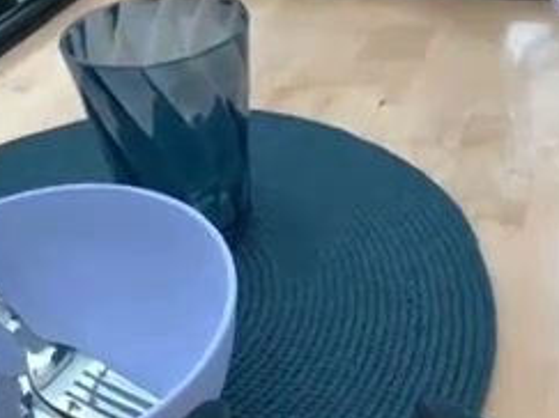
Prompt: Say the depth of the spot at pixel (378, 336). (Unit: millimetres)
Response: 327mm

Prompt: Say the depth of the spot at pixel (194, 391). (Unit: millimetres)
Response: 224mm

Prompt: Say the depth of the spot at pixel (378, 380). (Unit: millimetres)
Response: 306mm

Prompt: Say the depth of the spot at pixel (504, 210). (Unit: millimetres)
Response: 397mm

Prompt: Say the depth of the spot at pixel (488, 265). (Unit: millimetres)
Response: 364mm

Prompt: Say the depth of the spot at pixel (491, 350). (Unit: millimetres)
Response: 316mm

